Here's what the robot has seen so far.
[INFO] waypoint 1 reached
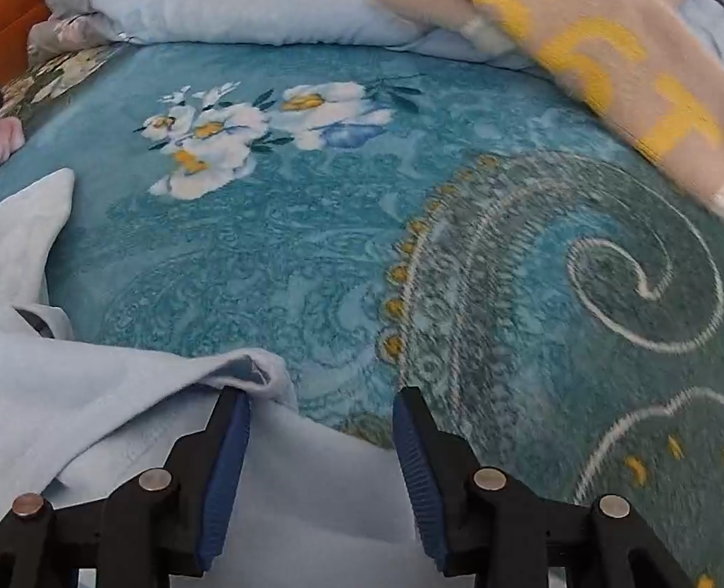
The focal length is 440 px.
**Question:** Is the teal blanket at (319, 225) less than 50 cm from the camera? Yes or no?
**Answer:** yes

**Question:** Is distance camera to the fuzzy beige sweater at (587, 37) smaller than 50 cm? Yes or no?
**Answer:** yes

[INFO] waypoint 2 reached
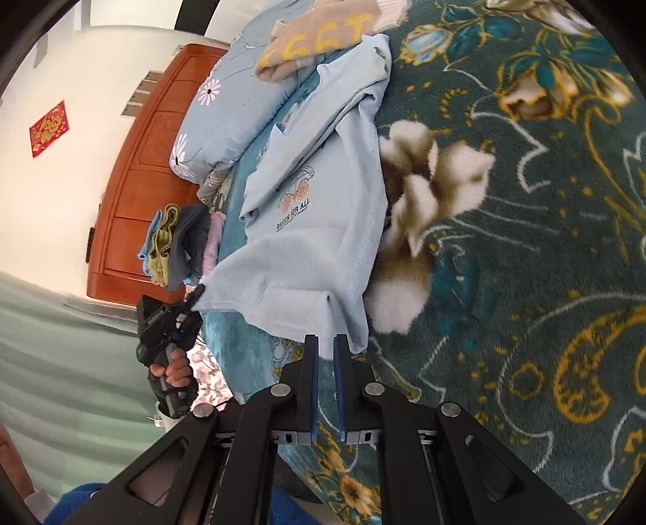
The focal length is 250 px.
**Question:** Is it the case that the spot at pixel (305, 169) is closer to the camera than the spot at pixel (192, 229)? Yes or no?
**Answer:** yes

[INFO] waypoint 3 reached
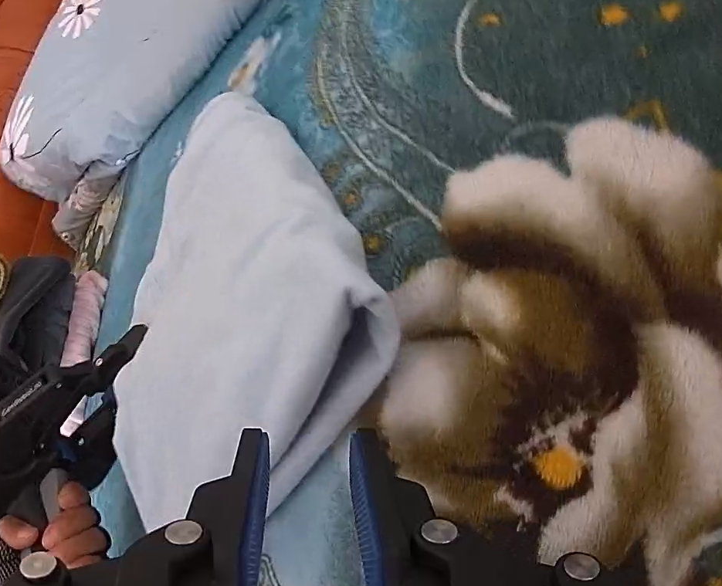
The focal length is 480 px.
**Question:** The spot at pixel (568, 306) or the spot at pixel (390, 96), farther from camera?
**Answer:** The spot at pixel (390, 96), it's more distant.

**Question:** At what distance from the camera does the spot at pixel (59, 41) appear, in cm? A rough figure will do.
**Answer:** Looks like 80 cm.

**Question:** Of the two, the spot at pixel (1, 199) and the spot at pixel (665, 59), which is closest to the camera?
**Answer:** The spot at pixel (665, 59), by the look of it.

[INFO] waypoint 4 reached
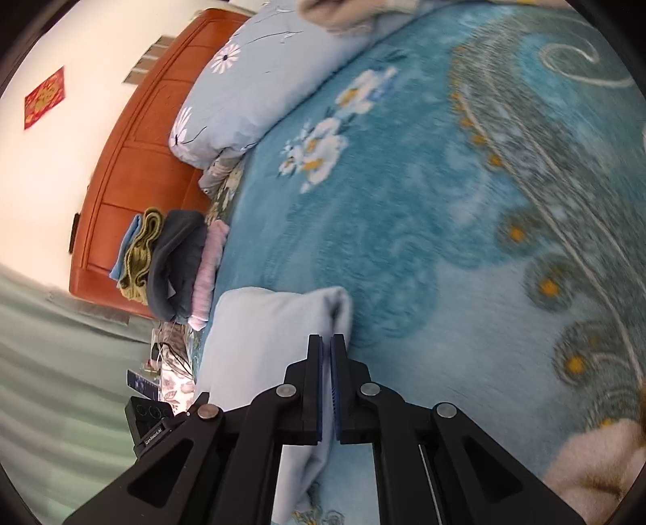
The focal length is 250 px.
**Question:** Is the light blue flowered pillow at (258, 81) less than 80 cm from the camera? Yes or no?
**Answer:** yes

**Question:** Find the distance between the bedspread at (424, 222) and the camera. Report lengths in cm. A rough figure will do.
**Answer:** About 12 cm.

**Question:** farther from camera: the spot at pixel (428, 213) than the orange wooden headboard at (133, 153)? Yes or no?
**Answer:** no

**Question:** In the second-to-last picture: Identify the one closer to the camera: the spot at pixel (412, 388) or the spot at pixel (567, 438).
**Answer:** The closer one is the spot at pixel (567, 438).

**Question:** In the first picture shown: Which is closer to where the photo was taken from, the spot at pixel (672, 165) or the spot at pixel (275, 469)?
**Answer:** The spot at pixel (275, 469) is nearer the lens.

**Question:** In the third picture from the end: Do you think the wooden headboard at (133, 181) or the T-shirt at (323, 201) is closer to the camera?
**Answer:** The T-shirt.

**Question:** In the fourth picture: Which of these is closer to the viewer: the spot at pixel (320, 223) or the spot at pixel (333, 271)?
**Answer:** Closer: the spot at pixel (333, 271)

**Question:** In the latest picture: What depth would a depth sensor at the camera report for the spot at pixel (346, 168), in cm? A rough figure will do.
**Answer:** Approximately 19 cm.

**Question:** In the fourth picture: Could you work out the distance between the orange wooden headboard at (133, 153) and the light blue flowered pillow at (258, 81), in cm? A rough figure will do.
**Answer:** About 76 cm.

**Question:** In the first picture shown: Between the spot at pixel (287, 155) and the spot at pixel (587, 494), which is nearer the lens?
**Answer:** Looks like the spot at pixel (587, 494).

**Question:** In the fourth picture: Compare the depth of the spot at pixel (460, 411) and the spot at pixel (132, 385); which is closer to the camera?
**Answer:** I'd say the spot at pixel (460, 411).

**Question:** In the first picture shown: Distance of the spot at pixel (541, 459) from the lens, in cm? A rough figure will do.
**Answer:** Maybe 13 cm.

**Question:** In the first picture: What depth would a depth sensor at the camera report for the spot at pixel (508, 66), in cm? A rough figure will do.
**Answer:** Roughly 25 cm.

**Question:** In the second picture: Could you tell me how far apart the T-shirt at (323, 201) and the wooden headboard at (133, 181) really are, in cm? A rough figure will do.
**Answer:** Around 126 cm, point to point.

